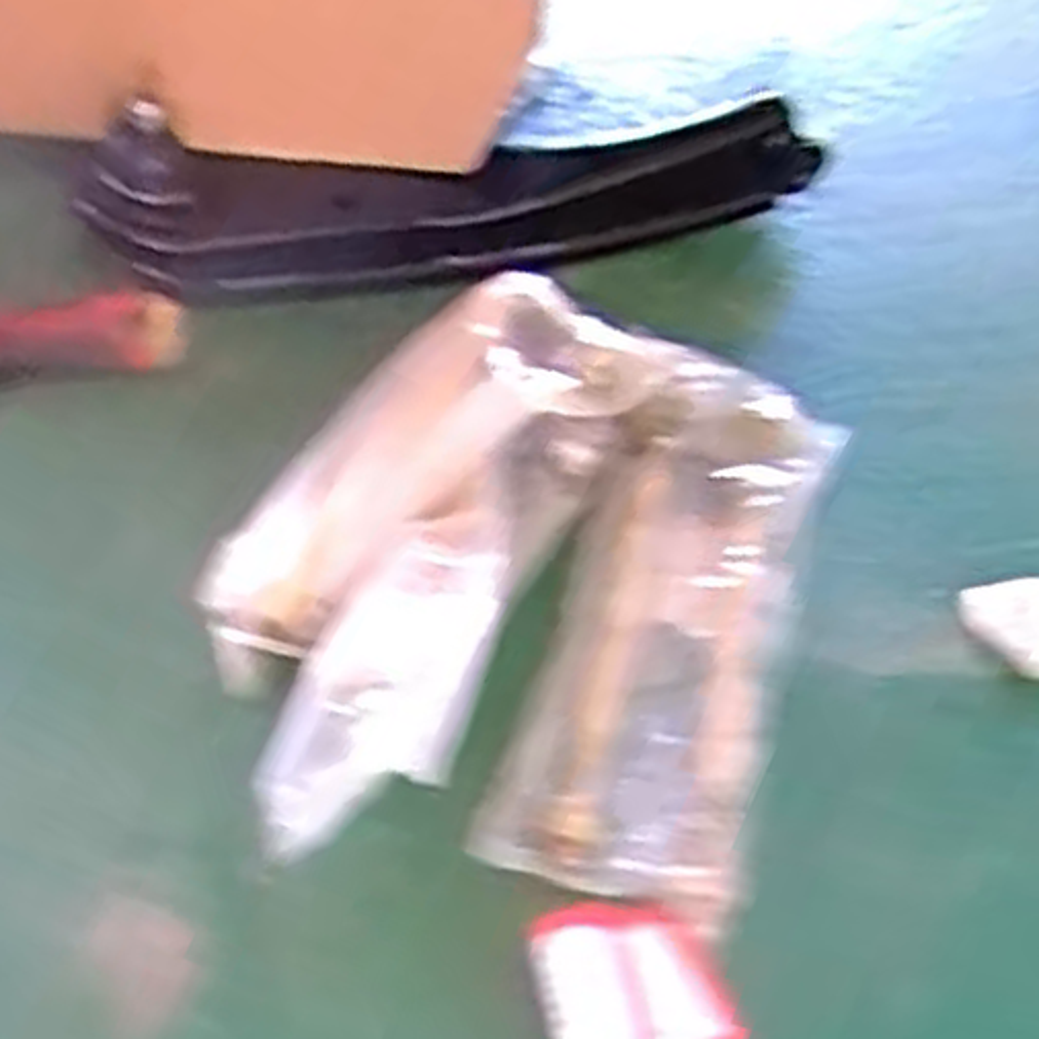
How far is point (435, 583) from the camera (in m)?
0.549
